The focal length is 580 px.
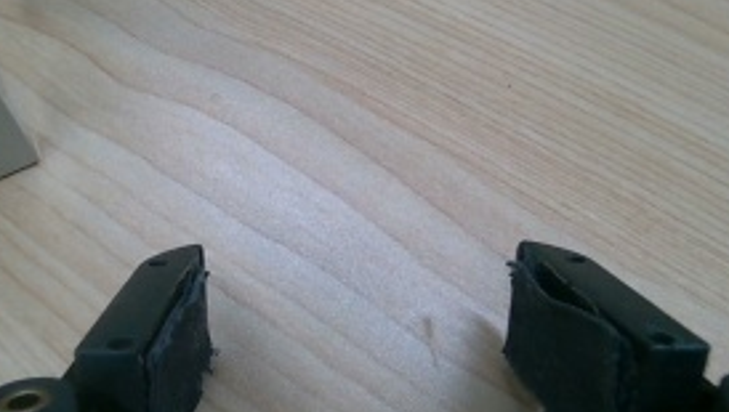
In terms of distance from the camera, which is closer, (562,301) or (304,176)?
(562,301)

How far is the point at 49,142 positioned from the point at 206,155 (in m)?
0.038

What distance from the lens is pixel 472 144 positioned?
0.139 metres

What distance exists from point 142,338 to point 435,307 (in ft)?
0.210

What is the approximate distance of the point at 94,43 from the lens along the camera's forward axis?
0.149 meters

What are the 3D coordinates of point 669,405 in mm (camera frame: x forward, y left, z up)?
(67, -34, -23)

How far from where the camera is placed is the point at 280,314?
111 mm

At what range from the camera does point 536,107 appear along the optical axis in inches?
5.77

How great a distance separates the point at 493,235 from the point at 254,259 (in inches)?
1.99

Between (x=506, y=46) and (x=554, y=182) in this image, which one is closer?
(x=554, y=182)

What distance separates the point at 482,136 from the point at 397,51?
3.4cm

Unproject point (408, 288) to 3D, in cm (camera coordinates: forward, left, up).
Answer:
(11.6, -0.9, -1.7)

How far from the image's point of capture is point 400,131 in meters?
0.139

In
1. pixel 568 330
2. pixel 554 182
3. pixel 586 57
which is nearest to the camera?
pixel 568 330

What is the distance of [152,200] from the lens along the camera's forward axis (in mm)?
123

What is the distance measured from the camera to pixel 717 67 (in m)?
0.159

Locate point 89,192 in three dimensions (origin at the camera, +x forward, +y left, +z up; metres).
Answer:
(0.123, 0.061, 0.003)

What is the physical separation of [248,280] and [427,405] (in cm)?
4.2

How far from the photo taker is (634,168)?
0.138m

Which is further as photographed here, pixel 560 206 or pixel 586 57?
pixel 586 57

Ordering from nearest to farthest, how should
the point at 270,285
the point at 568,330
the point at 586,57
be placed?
the point at 568,330, the point at 270,285, the point at 586,57

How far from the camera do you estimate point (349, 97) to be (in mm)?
144
